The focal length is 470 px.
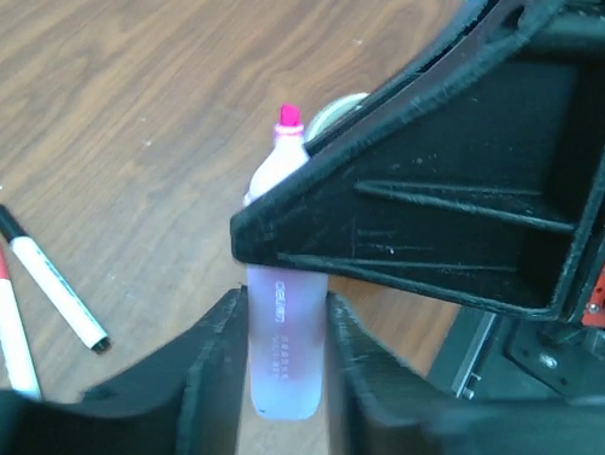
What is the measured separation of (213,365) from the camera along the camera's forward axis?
3.70 inches

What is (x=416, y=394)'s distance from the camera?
0.238 feet

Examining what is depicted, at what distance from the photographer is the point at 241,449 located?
31.6 cm

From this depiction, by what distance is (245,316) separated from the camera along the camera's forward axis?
138 millimetres

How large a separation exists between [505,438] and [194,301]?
323 millimetres

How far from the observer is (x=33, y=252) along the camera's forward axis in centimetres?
31.3

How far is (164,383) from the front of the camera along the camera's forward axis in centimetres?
7.9

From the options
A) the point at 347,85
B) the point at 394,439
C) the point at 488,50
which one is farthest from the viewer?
the point at 347,85

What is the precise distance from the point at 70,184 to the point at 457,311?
32.0 centimetres

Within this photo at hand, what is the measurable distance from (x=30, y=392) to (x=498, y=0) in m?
0.32

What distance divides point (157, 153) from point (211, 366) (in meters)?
0.30

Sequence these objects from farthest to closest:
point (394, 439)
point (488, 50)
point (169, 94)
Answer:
point (169, 94) > point (488, 50) > point (394, 439)

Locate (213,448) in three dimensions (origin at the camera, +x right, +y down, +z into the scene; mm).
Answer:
(-18, 44, 95)

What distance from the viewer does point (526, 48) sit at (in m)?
0.09

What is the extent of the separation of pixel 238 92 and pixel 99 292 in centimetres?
19.9

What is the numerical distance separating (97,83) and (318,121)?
0.18 m

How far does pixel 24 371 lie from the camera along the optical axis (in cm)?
29.0

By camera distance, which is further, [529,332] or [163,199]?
[529,332]

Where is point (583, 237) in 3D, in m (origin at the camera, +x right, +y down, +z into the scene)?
(0.060, 0.002, 0.099)

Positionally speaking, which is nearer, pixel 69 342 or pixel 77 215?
pixel 69 342

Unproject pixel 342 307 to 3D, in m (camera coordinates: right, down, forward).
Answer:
(0.011, 0.022, 0.128)

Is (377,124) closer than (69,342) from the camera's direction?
Yes

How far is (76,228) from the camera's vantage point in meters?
0.33
